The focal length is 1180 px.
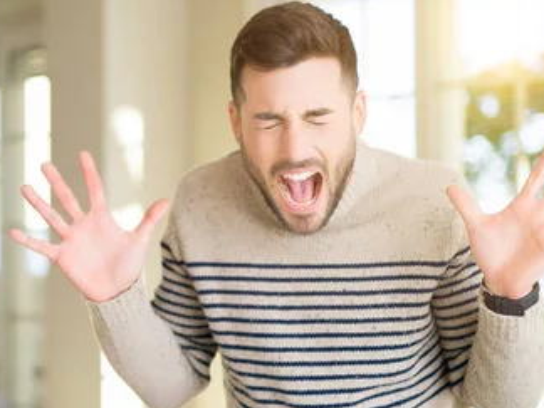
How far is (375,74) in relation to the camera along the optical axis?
4.05 meters

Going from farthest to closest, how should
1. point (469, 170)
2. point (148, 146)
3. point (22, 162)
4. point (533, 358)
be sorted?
point (22, 162), point (148, 146), point (469, 170), point (533, 358)

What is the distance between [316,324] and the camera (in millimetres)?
1703

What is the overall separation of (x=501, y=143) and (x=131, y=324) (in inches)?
84.5

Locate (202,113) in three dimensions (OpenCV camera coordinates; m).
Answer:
(-0.27, -0.35, 4.52)

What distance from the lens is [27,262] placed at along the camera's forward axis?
5.32 metres

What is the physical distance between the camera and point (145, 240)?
1668 millimetres

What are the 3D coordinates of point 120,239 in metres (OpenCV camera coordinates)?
(-0.22, 0.05, 1.67)

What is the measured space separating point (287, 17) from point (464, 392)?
585 millimetres

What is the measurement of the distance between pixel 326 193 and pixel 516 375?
0.36 metres

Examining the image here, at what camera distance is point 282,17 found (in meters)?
1.60

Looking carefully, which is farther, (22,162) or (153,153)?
(22,162)

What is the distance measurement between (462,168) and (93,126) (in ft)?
4.57

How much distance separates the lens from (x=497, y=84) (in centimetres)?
363

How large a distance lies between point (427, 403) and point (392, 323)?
14 cm

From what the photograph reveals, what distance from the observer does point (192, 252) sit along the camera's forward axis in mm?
1824

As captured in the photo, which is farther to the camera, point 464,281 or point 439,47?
point 439,47

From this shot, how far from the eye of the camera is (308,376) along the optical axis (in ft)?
5.51

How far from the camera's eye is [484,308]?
4.99 feet

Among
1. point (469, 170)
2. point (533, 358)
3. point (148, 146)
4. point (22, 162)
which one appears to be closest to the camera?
point (533, 358)

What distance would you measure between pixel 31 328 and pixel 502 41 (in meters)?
2.69

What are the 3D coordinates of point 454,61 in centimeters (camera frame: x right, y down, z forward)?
(57, -45, 378)

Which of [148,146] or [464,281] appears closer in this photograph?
[464,281]
